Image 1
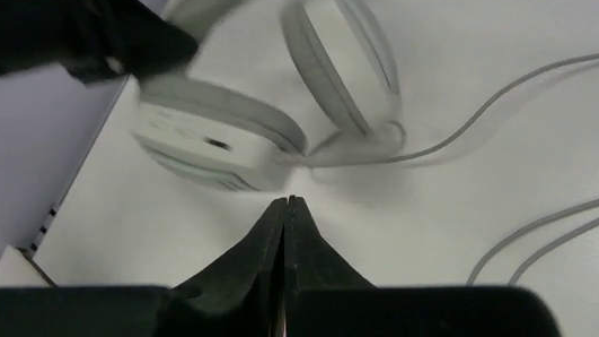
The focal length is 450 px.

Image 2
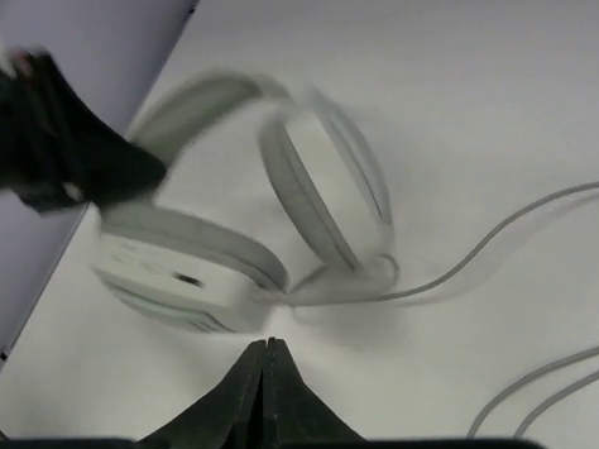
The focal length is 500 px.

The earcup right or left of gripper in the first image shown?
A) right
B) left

B)

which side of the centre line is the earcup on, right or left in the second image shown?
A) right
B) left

B)

